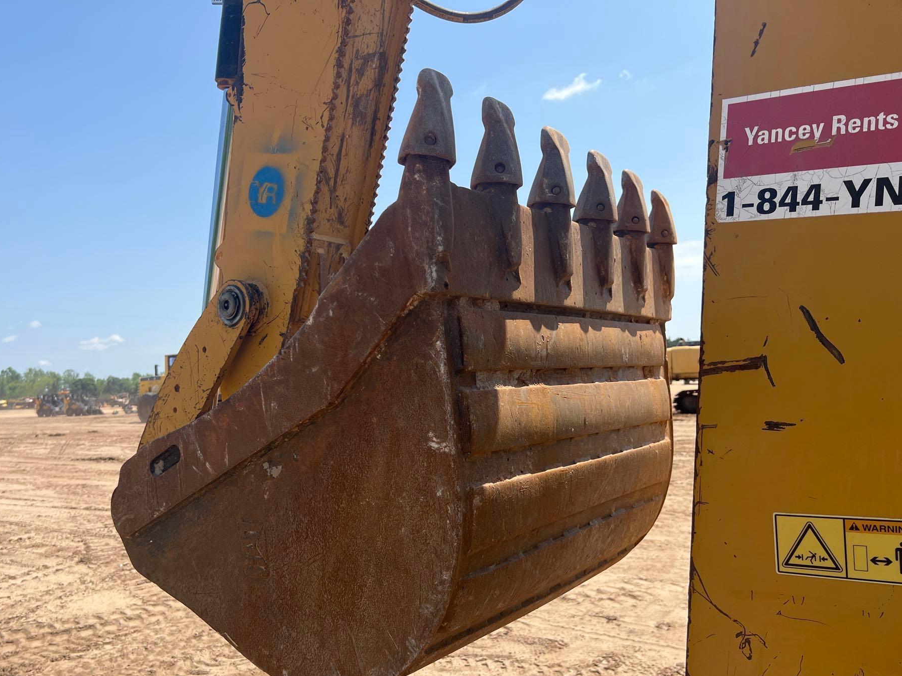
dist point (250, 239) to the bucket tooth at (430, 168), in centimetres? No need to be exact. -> approx. 69 centimetres
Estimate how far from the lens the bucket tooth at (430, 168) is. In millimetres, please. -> approx. 2638 millimetres
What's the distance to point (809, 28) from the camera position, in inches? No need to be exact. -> approx. 99 inches
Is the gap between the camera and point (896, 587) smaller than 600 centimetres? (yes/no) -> yes
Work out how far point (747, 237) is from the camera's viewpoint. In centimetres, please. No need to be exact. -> approx. 252 centimetres
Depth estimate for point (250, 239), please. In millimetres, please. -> approx. 3083 millimetres
